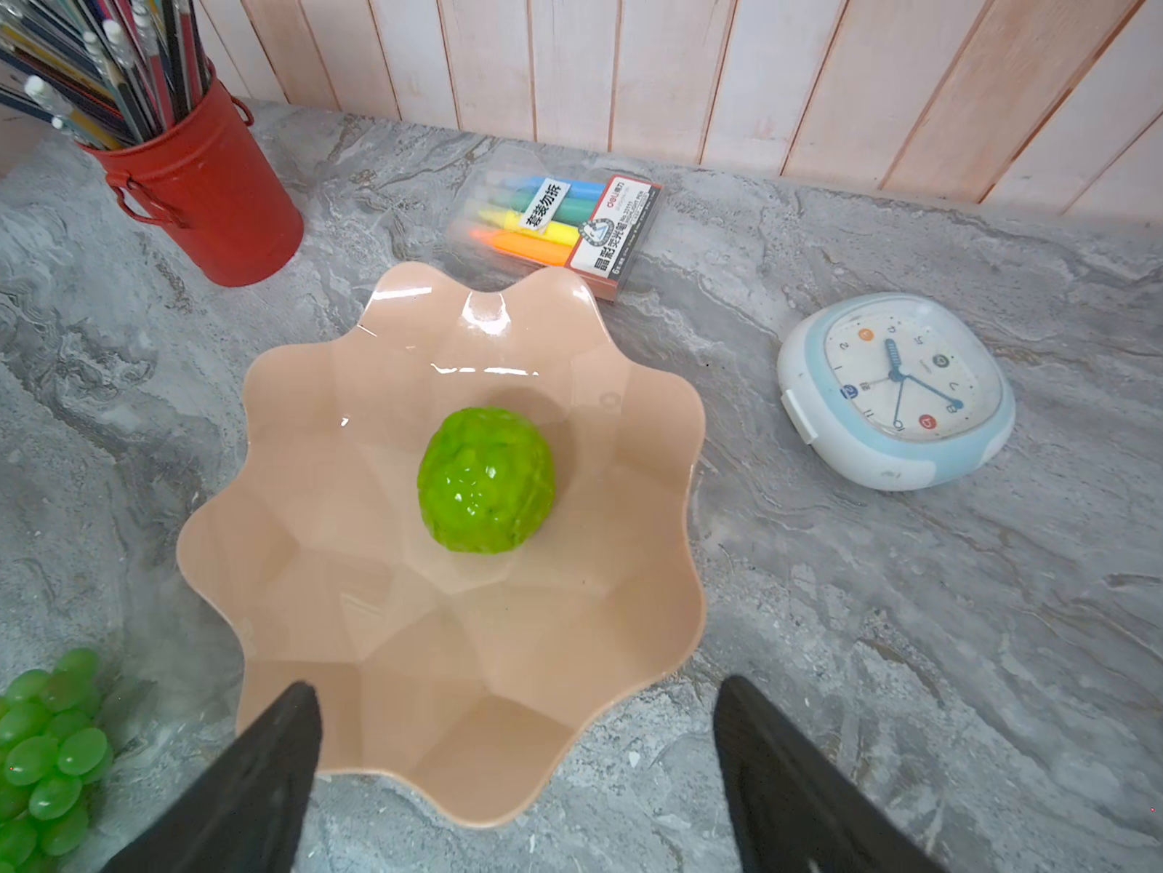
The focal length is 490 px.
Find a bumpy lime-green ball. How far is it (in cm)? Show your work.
Pixel: (489, 465)
Opposite edges: (418, 480), (554, 480)
Size in the image = 554 - 418 = 136 px
Physical size ≈ 6.6 cm
Depth = focal length * physical size / size in the image = 490 * 6.6 / 136 = 23.8 cm
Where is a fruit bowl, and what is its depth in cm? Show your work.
Pixel: (465, 659)
Opposite edges: (248, 439), (702, 628)
Size in the image = sqrt((702 - 248)^2 + (628 - 439)^2) = 492 px
Physical size ≈ 24.1 cm
Depth = focal length * physical size / size in the image = 490 * 24.1 / 492 = 24.0 cm
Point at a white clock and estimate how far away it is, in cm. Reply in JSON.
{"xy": [891, 383], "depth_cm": 25.1}
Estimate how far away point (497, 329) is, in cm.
29.1
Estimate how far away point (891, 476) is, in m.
0.24
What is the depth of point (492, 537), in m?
0.23
